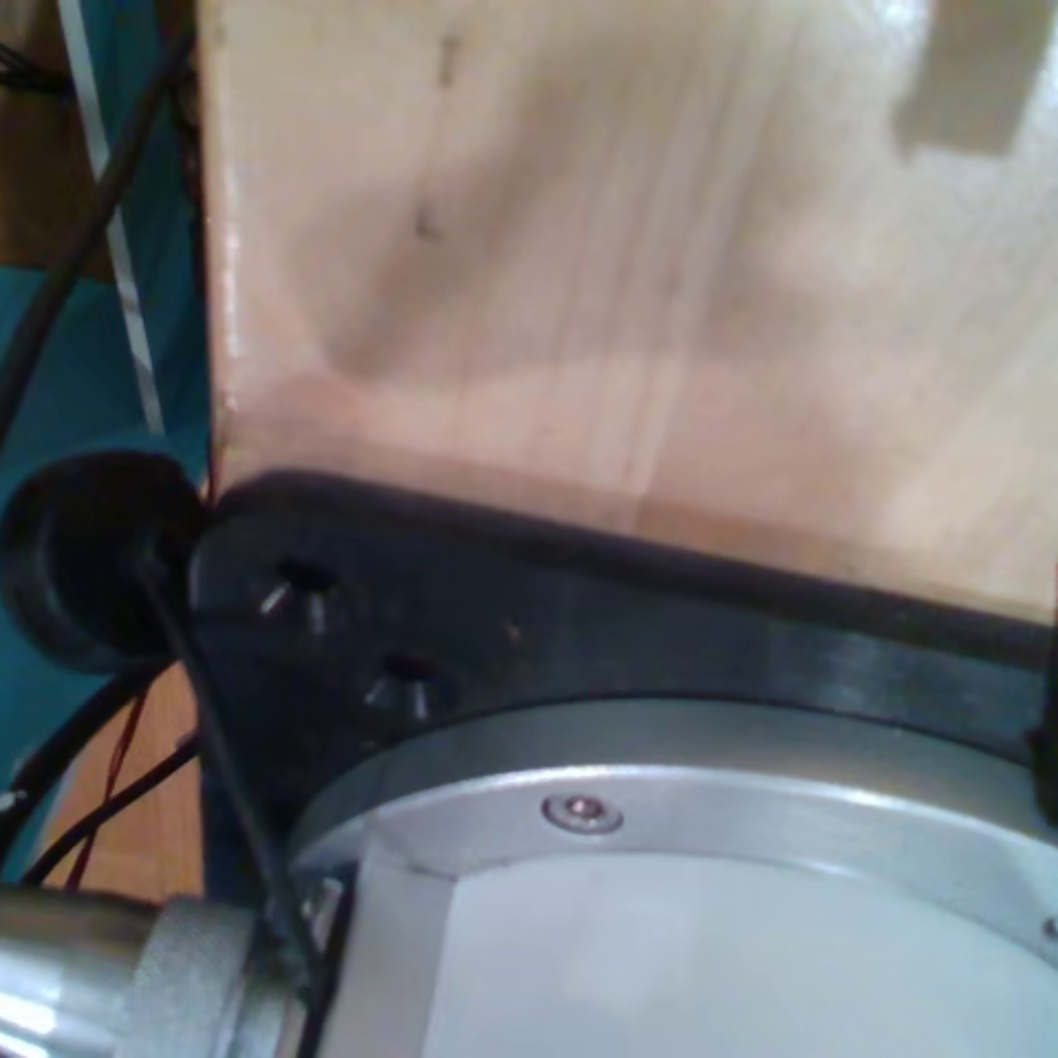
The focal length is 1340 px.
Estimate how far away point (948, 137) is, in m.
0.099
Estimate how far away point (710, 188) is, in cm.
10.6
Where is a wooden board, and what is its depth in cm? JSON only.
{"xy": [732, 276], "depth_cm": 11.1}
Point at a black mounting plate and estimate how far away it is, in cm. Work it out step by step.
Position in the image: (371, 616)
Endpoints: (209, 656), (899, 596)
Span in pixels = sqrt((899 - 209)^2 + (656 - 596)^2) = 693 px
True span ≈ 7.6 cm
Depth = focal length * true span / span in pixels = 1340 * 7.6 / 693 = 14.7 cm
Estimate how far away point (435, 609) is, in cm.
14.2
